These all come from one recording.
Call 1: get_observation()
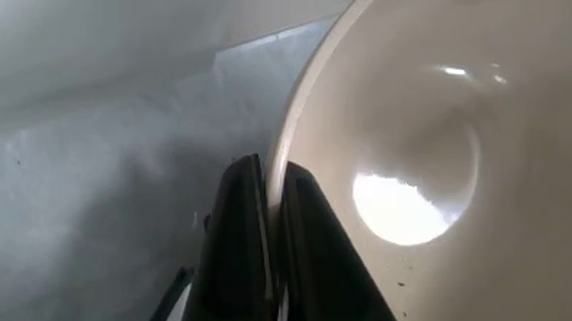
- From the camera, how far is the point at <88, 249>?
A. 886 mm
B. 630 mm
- B
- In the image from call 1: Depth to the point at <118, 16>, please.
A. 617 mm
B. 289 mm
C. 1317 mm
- B
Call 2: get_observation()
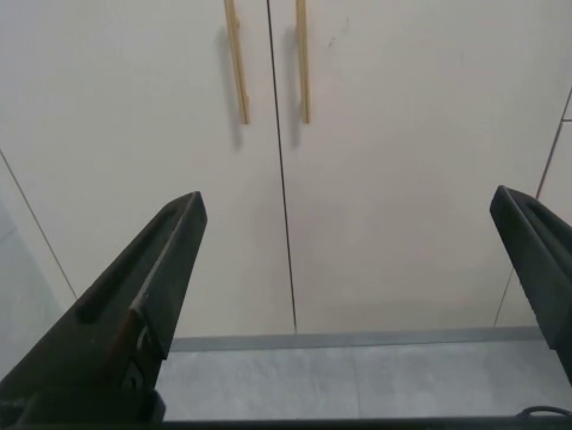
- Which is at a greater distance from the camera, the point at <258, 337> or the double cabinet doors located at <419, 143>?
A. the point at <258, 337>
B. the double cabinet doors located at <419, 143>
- A
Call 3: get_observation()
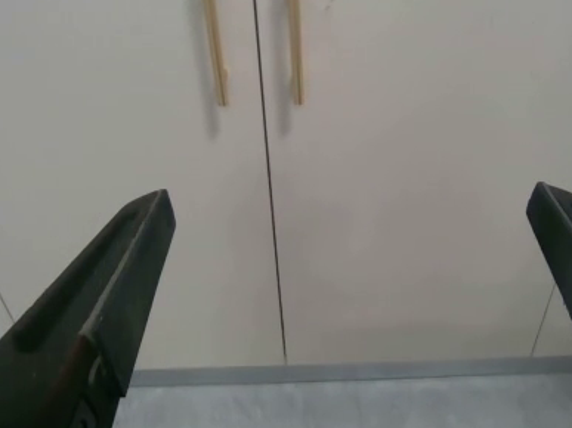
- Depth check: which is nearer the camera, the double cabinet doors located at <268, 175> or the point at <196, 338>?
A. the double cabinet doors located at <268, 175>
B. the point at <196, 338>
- A
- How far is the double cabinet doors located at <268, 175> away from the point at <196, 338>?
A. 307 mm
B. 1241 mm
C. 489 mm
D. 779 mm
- A
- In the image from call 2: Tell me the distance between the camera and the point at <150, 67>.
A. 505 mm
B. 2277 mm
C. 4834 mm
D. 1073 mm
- A
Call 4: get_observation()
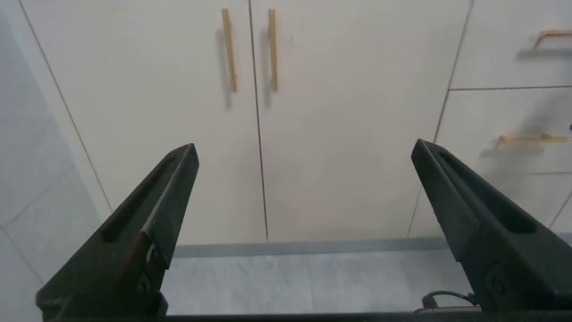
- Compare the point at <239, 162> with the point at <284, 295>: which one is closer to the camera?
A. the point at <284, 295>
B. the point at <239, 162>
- B
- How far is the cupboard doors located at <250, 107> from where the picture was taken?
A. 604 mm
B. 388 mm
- A
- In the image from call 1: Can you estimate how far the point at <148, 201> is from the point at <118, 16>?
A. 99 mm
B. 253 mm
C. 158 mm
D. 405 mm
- D
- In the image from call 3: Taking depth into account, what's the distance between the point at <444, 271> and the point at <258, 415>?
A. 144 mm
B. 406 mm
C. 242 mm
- B
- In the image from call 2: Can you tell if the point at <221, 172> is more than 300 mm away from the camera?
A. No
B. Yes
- B
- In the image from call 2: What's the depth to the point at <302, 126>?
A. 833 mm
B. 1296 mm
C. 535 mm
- C
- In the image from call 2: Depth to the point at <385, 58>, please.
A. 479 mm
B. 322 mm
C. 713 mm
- A
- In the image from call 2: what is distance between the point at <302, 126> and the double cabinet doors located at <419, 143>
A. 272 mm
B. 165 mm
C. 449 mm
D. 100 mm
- B
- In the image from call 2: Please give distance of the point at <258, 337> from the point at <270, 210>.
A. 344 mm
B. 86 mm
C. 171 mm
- A
